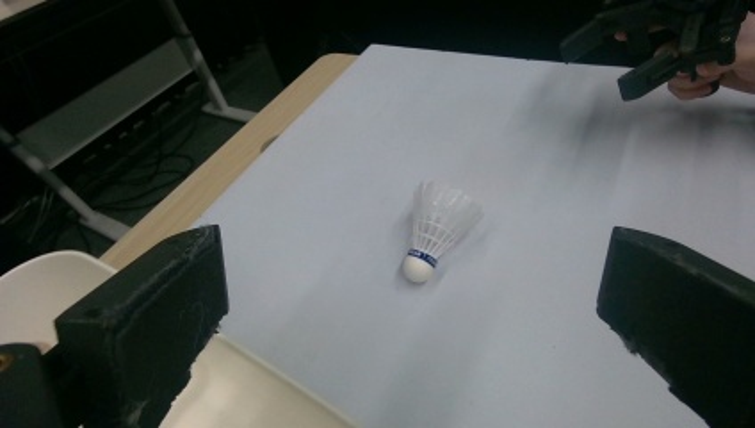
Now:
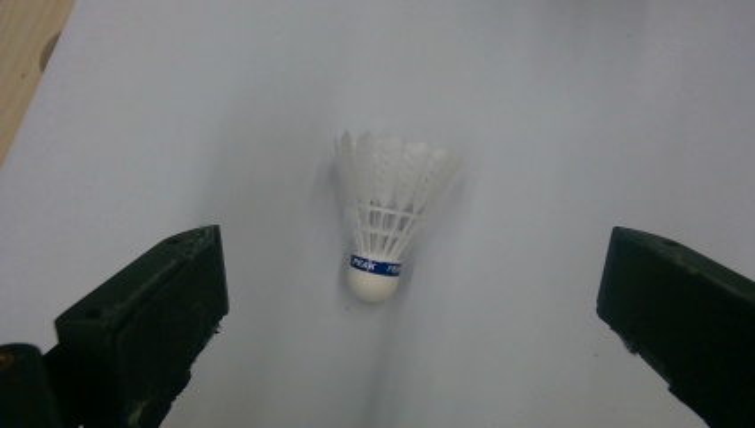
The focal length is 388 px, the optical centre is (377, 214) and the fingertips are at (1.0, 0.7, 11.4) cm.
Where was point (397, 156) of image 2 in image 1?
[446, 193]
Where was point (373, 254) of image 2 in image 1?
[421, 248]
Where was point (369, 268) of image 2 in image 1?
[417, 255]
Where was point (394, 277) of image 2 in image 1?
[432, 267]
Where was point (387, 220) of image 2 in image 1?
[433, 229]
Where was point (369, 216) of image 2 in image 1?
[423, 226]
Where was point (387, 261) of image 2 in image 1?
[428, 253]
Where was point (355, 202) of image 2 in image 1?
[417, 218]
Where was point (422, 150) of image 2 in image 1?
[459, 193]
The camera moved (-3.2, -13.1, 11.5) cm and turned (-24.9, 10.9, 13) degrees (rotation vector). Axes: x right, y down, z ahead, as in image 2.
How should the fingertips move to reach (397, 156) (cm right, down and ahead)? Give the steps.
Same point in image 1: (446, 193)
Lens distortion: small
With the camera's turn undone = (446, 193) rotated by (24.9, -10.9, -13) degrees = (347, 2)
Parallax in y = 2 - 156 = -154 px
Pixels from centre = 2 - 214 = -212 px
Depth = (focal length * move down - pixels from centre * move ahead) / parallax = (388 * (-13.1) - (-212) * 11.5) / (-154) = (-5082.8 - (-2438)) / (-154) = -2644.8 / (-154) = 17.2 cm
Right of the camera = (x - centre x) * depth / focal length = (397 - 377) * 17.2 / 388 = 0.9 cm
Down from the camera = (y - centre y) * depth / focal length = (156 - 214) * 17.2 / 388 = -2.6 cm
Offset = (right, down, depth) - fingertips = (0.9, -2.6, 17.2) - (1.0, 0.7, 11.4) = (-0.1, -3.3, 5.8) cm
Would the fingertips close on that exact spot? no
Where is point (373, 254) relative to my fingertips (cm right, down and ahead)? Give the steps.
Same point in image 1: (421, 248)
Lens distortion: small
With the camera's turn undone = (421, 248) rotated by (24.9, -10.9, -13) degrees = (333, 72)
Parallax in y = 72 - 254 = -182 px
Pixels from centre = 72 - 214 = -142 px
Depth = (focal length * move down - pixels from centre * move ahead) / parallax = (388 * (-13.1) - (-142) * 11.5) / (-182) = (-5082.8 - (-1633)) / (-182) = -3449.8 / (-182) = 19.0 cm
Right of the camera = (x - centre x) * depth / focal length = (373 - 377) * 19.0 / 388 = -0.2 cm
Down from the camera = (y - centre y) * depth / focal length = (254 - 214) * 19.0 / 388 = 2.0 cm
Offset = (right, down, depth) - fingertips = (-0.2, 2.0, 19.0) - (1.0, 0.7, 11.4) = (-1.2, 1.3, 7.6) cm
Would the fingertips close on that exact spot? no
